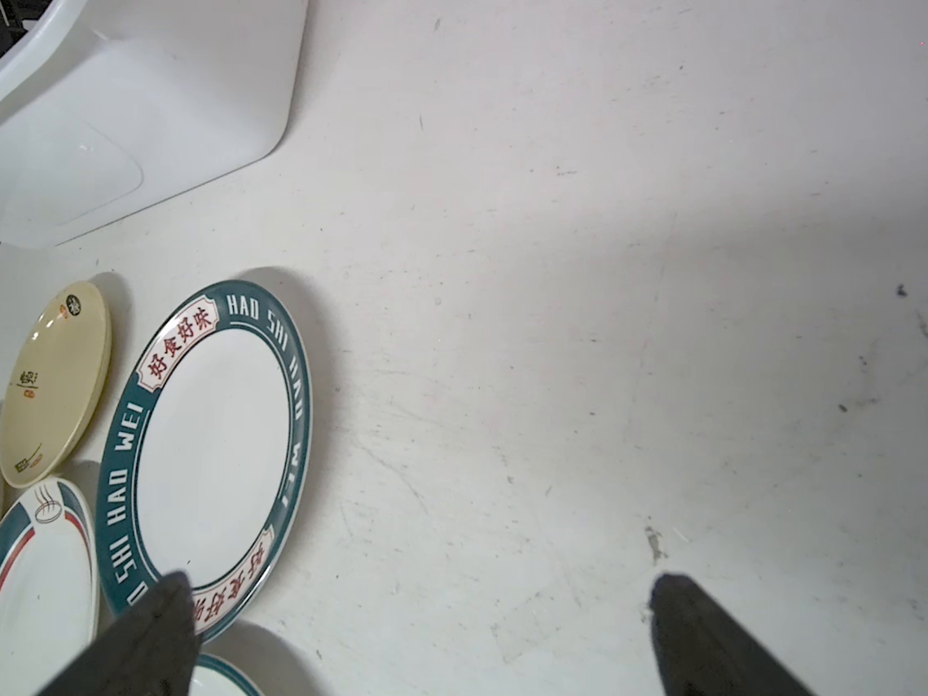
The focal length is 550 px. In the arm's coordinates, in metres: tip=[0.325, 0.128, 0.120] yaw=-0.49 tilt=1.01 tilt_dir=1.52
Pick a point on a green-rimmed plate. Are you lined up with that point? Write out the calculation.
Green-rimmed plate: at (208, 433)
Going straight down, the gripper lands at: (609, 580)
Offset right in the image ~ -0.219 m
Offset up in the image ~ 0.064 m
Image right, in the arm's axes = (cos(yaw), sin(yaw)) = (cos(-0.49), sin(-0.49)) = (0.882, -0.471)
Image up, in the arm's axes = (-sin(yaw), cos(yaw)) = (0.471, 0.882)
Move = offset right * image right + offset up * image up = -0.219 * (0.882, -0.471) + 0.064 * (0.471, 0.882) = (-0.163, 0.160) m
Goal = tip + move = (0.325, 0.128) + (-0.163, 0.160) = (0.162, 0.288) m
Length of the move = sqrt((-0.163)**2 + 0.160**2) = 0.228 m
Lined up (within 0.02 m)? 0.228 >= 0.02, so no
